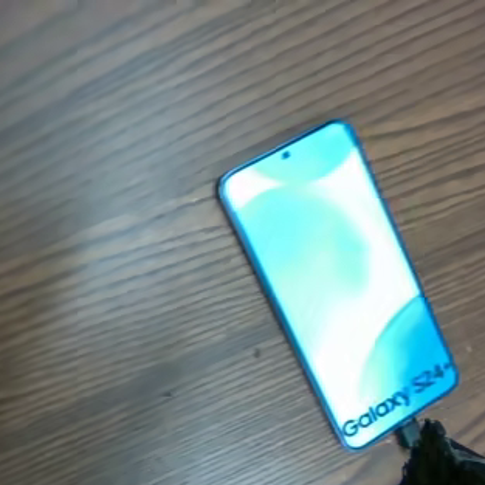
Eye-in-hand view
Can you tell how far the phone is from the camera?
Estimated at 24.2 cm.
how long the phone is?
I'd put the phone at 15.5 cm.
